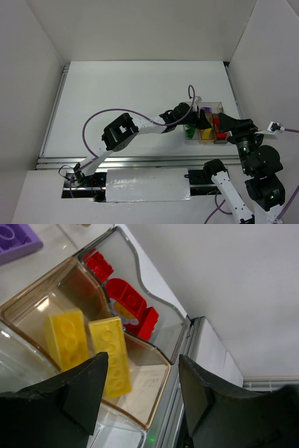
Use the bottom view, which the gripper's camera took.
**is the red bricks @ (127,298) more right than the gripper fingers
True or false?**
False

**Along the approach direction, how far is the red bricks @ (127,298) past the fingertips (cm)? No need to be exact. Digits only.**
10

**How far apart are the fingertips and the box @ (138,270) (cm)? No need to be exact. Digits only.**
14

